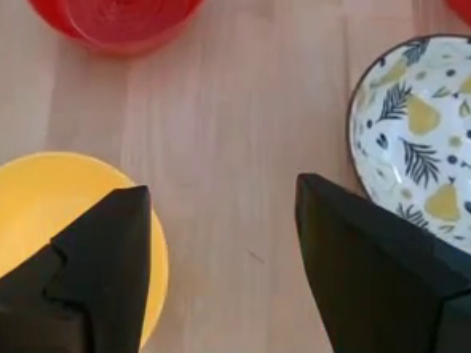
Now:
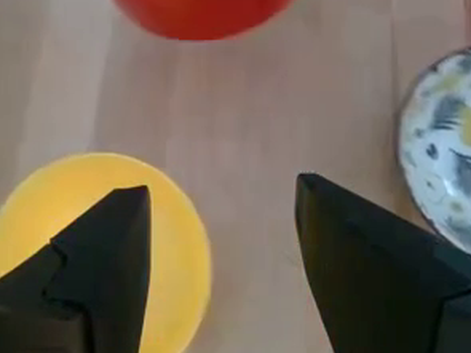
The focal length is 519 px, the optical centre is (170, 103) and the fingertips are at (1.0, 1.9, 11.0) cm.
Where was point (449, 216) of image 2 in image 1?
[399, 203]
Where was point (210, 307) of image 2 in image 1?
[169, 299]
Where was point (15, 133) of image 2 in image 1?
out of view
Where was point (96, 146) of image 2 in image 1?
[50, 145]
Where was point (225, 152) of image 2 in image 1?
[181, 148]
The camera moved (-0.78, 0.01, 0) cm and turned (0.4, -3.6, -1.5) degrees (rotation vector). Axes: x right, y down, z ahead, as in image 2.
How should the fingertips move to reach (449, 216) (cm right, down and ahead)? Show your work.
Same point in image 1: (399, 203)
Lens distortion: small, but the parallax is too slight for a reliable depth
Estimated depth ≈ 28.3 cm
Right of the camera ≈ 15.4 cm
Down from the camera ≈ 6.2 cm
Offset = (right, down, depth) - fingertips = (15.4, 6.2, 28.3) - (1.0, 1.9, 11.0) = (14.4, 4.3, 17.3) cm
If I closed now, would that point be between the fingertips? no
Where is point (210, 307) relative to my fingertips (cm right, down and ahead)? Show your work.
Same point in image 1: (169, 299)
Lens distortion: small
Corrected for the turn = (169, 299) rotated by (-0.4, 3.6, 1.5) degrees = (196, 304)
Parallax in x = 196 - 210 = -14 px
Pixels from centre = 196 - 170 = 26 px
Depth = (focal length · move right - pixels from centre · move ahead) / parallax = (519 · (-0.78) - 26 · 0) / (-14) = (-404.82 - 0) / (-14) = -404.82 / (-14) = 28.9 cm
Right of the camera = (x - centre x) · depth / focal length = (210 - 170) · 28.9 / 519 = 2.2 cm
Down from the camera = (y - centre y) · depth / focal length = (307 - 103) · 28.9 / 519 = 11.4 cm
Offset = (right, down, depth) - fingertips = (2.2, 11.4, 28.9) - (1.0, 1.9, 11.0) = (1.2, 9.5, 17.9) cm
If I closed now, would that point be between the fingertips? no
